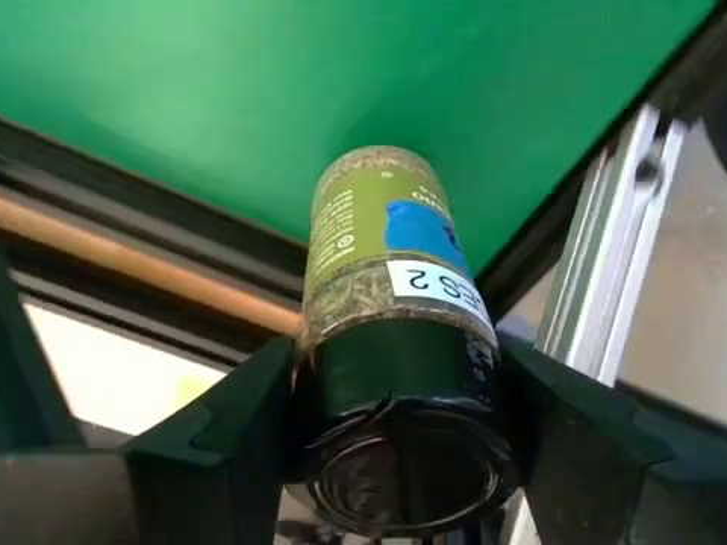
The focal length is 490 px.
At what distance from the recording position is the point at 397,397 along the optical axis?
3.12 inches

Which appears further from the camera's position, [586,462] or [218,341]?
[218,341]

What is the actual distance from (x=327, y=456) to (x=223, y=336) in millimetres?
171

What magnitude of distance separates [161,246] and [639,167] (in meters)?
0.18

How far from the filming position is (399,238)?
0.363 ft

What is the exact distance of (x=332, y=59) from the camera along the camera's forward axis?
0.543 ft

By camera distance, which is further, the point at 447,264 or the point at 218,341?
the point at 218,341

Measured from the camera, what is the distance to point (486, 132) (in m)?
0.18

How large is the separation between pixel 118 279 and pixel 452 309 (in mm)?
185

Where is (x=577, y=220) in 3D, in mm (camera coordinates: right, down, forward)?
(76, -19, 179)

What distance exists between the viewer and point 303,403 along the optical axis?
0.288 ft

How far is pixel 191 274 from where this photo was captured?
217 mm

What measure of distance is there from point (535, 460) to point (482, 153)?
0.413 ft

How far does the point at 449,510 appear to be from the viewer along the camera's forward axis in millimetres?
91

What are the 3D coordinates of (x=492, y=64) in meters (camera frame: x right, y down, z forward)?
(0.043, -0.069, 0.165)

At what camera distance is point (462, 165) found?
190mm

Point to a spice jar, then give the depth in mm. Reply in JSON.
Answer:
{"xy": [388, 241], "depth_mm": 110}

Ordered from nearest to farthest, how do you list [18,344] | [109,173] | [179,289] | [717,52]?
[18,344] < [717,52] < [109,173] < [179,289]
